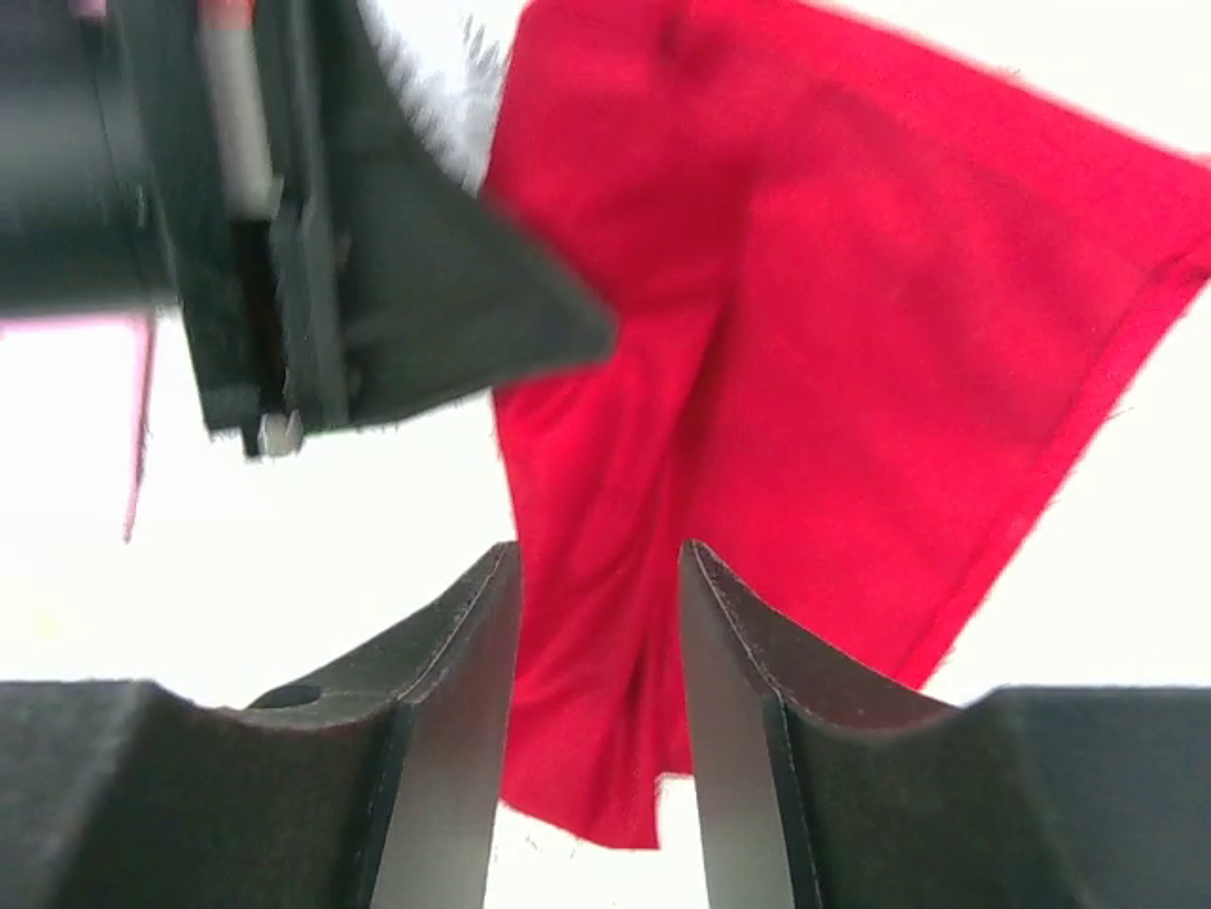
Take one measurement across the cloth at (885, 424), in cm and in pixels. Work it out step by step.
Physical size ≈ 16.1 cm
Endpoints: (498, 424), (1098, 424)
Size in pixels = 1098 - 498 = 600 px
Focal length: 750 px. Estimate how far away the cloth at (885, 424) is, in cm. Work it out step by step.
Depth = focal length × physical size / size in pixels = 750 × 16.1 / 600 = 20.1 cm
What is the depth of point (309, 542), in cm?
26.8
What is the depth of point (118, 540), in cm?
29.0
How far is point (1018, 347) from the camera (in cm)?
19.4
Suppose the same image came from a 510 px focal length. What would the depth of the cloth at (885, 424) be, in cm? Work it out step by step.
Depth = focal length × physical size / size in pixels = 510 × 16.1 / 600 = 13.7 cm
